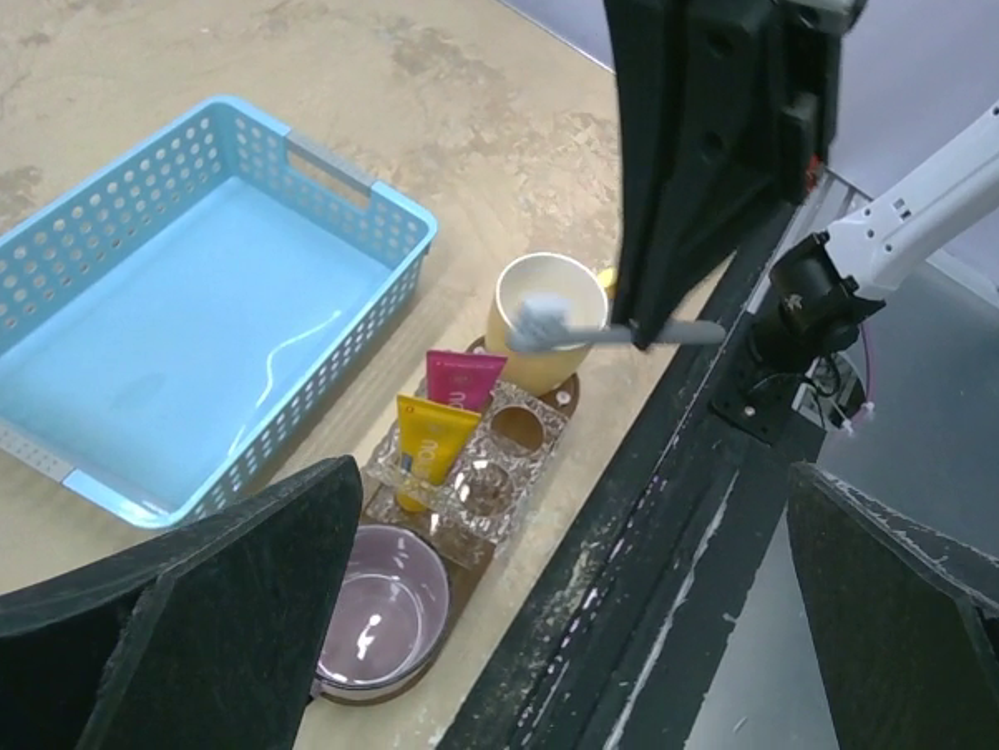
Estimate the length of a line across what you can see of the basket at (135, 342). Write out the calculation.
Physical size ≈ 29.7 cm
Edges: (20, 459), (299, 134)
Apparent size = √((299 - 20)² + (459 - 134)²) = 428 px
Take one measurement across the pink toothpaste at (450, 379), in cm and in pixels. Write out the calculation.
Physical size ≈ 3.9 cm
Edges: (426, 378), (494, 383)
Apparent size = √((494 - 426)² + (383 - 378)²) = 68 px
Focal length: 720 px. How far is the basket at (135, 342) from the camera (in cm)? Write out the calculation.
Depth = focal length · physical size / apparent size = 720 · 29.7 / 428 = 50.0 cm
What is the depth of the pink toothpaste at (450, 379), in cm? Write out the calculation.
Depth = focal length · physical size / apparent size = 720 · 3.9 / 68 = 41.3 cm
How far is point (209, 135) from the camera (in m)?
0.57
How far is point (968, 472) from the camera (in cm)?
70.5
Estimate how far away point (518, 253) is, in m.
0.68
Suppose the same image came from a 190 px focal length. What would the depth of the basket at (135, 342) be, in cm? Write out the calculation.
Depth = focal length · physical size / apparent size = 190 · 29.7 / 428 = 13.2 cm
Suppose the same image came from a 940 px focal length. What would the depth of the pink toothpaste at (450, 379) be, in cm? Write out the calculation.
Depth = focal length · physical size / apparent size = 940 · 3.9 / 68 = 53.9 cm
